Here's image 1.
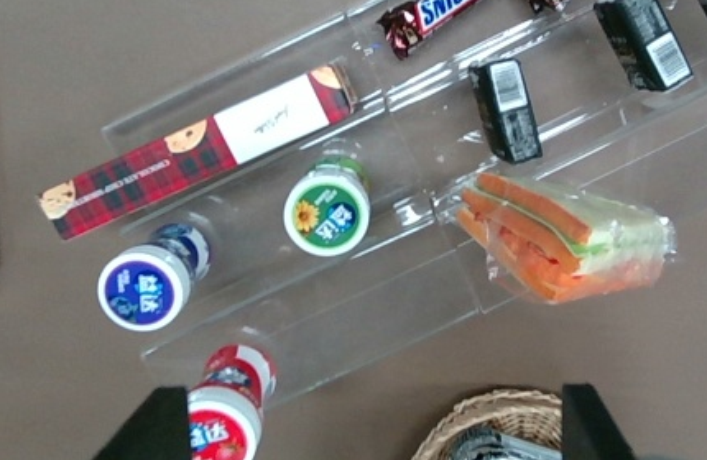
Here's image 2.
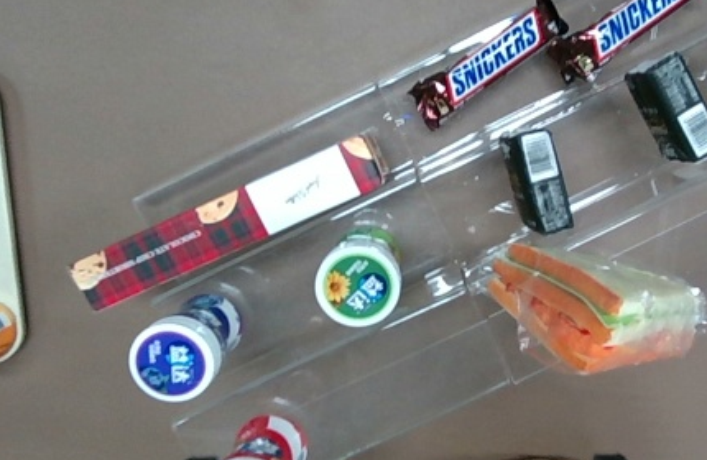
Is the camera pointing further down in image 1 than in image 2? yes
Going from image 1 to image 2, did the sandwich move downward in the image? yes
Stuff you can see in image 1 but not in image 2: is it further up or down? down
